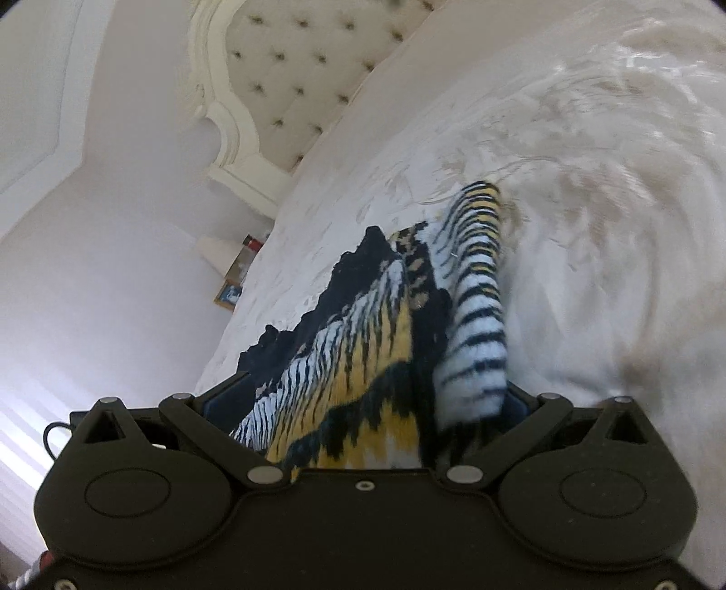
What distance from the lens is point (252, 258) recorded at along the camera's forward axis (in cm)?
146.1

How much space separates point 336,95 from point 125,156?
1.123 meters

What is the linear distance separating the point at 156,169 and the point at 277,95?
2.415ft

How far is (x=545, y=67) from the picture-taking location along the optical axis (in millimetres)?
180

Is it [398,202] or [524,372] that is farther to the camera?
[398,202]

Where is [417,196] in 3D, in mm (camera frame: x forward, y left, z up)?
(274, -41, 90)

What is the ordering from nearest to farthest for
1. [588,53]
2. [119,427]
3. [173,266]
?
[119,427], [588,53], [173,266]

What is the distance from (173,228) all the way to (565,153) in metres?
1.793

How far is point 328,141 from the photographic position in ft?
3.426

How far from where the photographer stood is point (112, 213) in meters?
1.326

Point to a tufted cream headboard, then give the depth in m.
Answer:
(295,76), 0.937 m

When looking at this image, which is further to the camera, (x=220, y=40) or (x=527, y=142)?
(x=220, y=40)

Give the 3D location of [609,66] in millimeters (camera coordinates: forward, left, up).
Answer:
(117, -136, 133)

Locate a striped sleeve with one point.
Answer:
(477,327)

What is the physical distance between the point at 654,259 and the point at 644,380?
39mm

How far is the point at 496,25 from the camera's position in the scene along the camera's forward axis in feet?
1.086

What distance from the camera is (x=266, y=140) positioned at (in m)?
1.114

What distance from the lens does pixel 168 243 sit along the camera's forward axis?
4.815ft

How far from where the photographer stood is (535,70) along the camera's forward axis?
19.0cm
